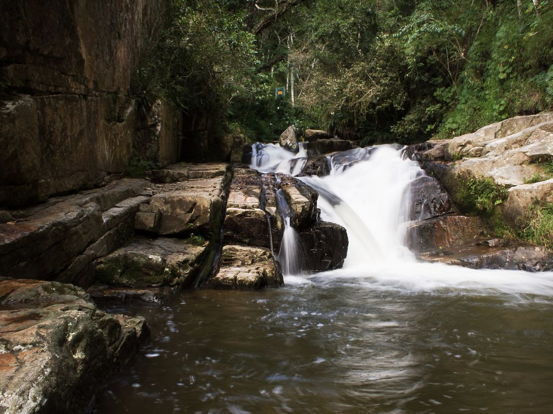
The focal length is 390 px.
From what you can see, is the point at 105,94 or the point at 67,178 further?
the point at 105,94

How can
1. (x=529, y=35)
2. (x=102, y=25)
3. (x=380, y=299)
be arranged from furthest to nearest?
1. (x=529, y=35)
2. (x=102, y=25)
3. (x=380, y=299)

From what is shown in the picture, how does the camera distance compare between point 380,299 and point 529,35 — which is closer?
point 380,299

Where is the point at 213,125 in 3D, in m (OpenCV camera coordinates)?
(-1.96, -2.54, 12.16)

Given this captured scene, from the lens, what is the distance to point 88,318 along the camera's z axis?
2.87 metres

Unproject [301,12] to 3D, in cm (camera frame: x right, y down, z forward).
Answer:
(143, -1092, 2180)

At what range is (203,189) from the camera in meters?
7.47

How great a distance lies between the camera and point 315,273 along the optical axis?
23.1 ft

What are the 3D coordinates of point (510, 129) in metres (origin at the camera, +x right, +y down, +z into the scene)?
(5.87, -1.94, 9.66)

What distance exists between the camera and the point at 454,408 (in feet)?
8.90

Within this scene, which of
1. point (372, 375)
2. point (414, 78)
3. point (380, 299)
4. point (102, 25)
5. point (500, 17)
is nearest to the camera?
point (372, 375)

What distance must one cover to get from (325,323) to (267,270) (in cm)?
174

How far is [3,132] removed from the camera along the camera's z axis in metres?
4.23

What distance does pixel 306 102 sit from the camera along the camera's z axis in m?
18.1

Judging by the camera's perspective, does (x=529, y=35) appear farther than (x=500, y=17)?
No

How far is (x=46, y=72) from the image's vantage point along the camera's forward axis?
5210 mm

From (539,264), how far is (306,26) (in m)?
18.0

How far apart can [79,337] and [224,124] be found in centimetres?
1085

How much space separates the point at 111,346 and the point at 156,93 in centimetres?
686

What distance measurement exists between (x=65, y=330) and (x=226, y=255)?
3790 millimetres

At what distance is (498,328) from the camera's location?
420 centimetres

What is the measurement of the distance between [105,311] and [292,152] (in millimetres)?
11940

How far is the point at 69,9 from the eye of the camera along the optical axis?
550 cm
